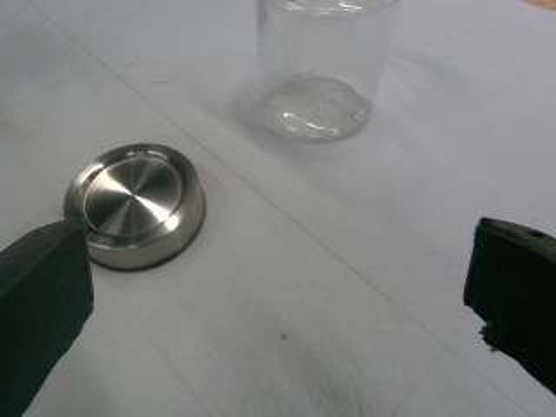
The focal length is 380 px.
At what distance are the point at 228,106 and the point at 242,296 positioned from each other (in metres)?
0.14

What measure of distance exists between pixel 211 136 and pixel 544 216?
0.19 m

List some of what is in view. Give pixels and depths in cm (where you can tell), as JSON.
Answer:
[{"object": "metal lid", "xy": [136, 205], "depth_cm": 18.7}, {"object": "glass jar", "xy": [320, 66]}]

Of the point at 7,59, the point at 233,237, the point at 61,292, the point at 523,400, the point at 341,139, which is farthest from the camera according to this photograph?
the point at 7,59

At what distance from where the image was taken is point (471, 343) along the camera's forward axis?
0.553 ft

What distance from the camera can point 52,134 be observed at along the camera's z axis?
0.24m

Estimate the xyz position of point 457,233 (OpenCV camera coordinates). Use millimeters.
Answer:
(91, 13, 201)

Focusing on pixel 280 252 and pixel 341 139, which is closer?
pixel 280 252

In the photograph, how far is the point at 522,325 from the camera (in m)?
0.08

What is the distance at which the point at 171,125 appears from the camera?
24.9 centimetres

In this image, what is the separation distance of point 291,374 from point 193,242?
0.265 ft

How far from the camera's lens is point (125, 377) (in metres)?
0.16

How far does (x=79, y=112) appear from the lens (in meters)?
0.26

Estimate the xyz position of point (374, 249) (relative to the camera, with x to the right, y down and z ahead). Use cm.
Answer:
(4.8, 2.1, 19.5)

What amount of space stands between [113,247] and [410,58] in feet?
0.82

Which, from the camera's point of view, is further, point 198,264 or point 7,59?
point 7,59

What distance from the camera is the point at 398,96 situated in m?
0.27

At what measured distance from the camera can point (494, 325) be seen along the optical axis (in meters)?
0.09
